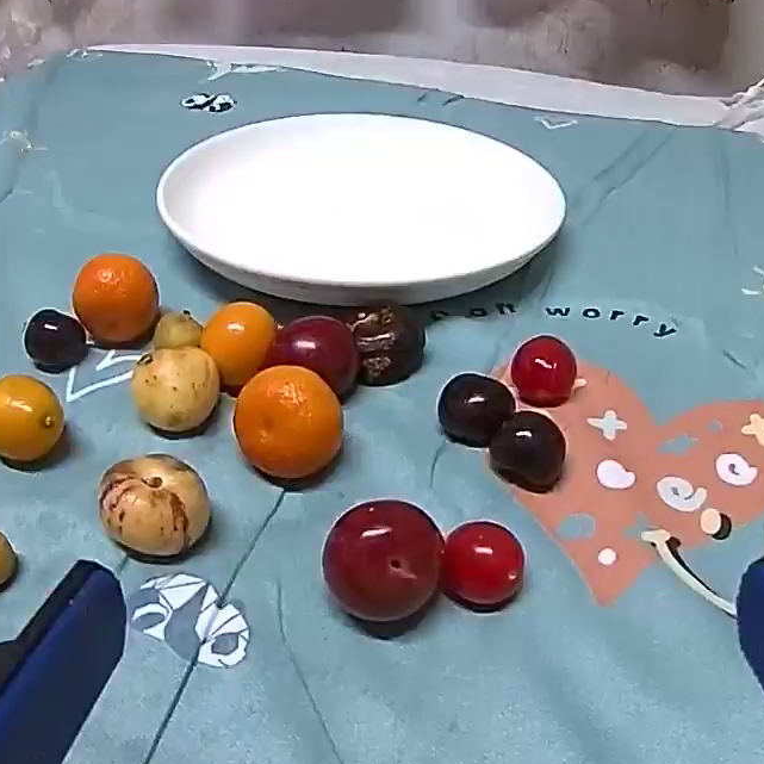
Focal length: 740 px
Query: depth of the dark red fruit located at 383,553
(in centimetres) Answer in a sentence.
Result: The depth at the dark red fruit located at 383,553 is 22.5 cm.
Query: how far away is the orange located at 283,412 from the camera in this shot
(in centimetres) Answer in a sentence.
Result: As far as I can tell, the orange located at 283,412 is 27.5 cm from the camera.
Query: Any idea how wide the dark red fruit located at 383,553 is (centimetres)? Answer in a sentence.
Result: The dark red fruit located at 383,553 measures 3.8 cm across.
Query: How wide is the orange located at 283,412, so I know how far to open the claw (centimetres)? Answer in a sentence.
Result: To grasp the orange located at 283,412, the gripper must open about 4.3 cm.
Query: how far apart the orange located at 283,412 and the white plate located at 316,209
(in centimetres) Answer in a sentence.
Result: The straight-line distance between the orange located at 283,412 and the white plate located at 316,209 is 23.4 cm.
